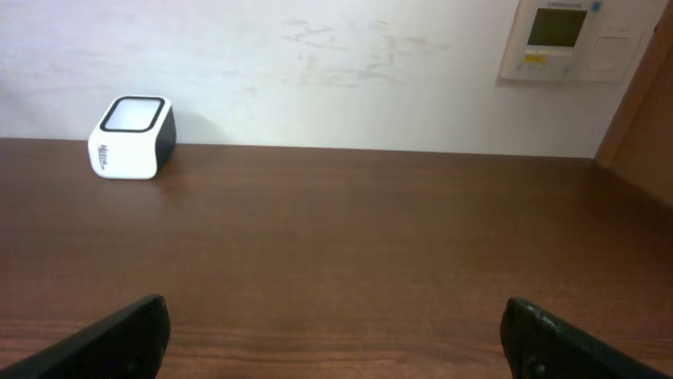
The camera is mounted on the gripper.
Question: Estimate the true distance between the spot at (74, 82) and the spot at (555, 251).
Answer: Around 75.2 centimetres.

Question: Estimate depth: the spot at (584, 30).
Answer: About 55.5 centimetres from the camera.

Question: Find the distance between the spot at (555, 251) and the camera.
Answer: Roughly 40.6 centimetres.

